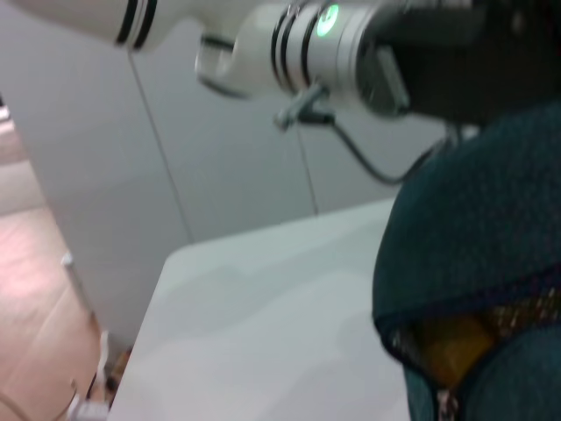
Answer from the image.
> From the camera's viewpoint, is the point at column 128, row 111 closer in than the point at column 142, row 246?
yes
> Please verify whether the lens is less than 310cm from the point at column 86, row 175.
yes
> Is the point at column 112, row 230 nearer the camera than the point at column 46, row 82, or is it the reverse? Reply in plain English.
The point at column 46, row 82 is closest.
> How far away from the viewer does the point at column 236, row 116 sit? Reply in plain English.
The depth is 116.3cm.
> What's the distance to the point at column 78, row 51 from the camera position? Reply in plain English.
Roughly 111.4cm from the viewpoint.
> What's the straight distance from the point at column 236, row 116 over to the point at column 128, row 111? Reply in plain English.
About 23.7cm.
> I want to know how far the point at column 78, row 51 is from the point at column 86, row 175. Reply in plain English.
Approximately 29.1cm.
